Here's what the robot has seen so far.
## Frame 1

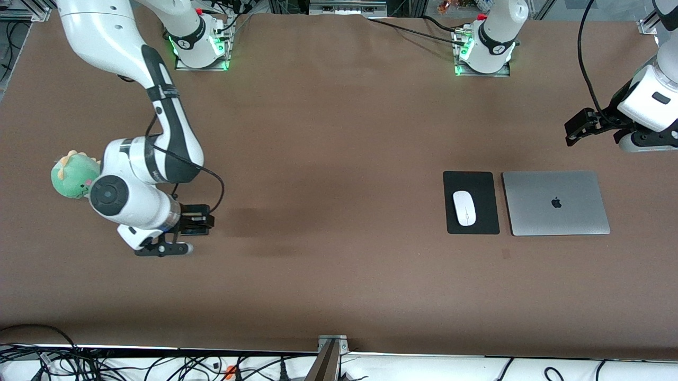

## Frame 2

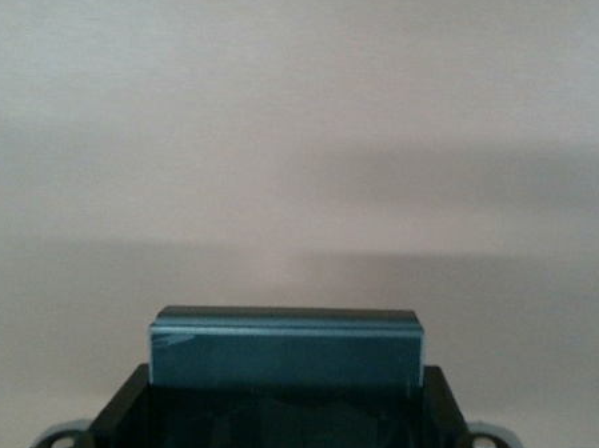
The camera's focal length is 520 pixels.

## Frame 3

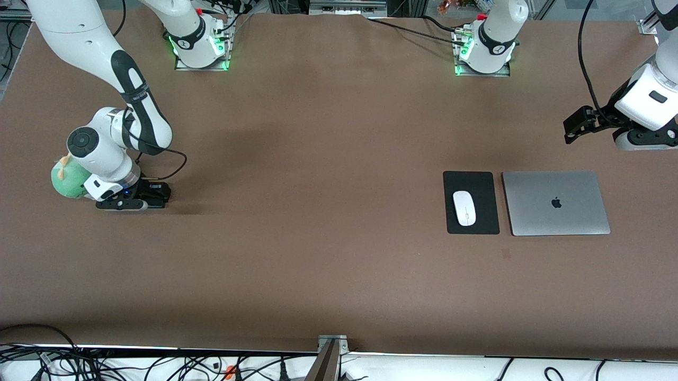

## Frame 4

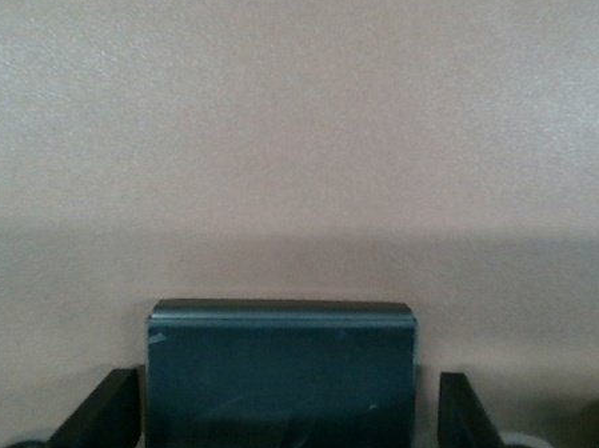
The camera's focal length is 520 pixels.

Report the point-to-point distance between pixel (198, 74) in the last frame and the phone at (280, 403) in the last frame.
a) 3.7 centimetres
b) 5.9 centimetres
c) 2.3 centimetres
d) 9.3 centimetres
d) 9.3 centimetres
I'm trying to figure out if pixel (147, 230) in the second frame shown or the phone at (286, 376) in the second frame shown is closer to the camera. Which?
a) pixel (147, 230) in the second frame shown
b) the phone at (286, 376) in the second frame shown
b) the phone at (286, 376) in the second frame shown
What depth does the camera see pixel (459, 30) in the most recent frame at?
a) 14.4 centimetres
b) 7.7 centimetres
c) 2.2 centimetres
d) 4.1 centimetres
a) 14.4 centimetres
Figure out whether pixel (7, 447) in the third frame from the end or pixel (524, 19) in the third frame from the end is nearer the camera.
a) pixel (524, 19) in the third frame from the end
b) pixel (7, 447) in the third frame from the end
a) pixel (524, 19) in the third frame from the end
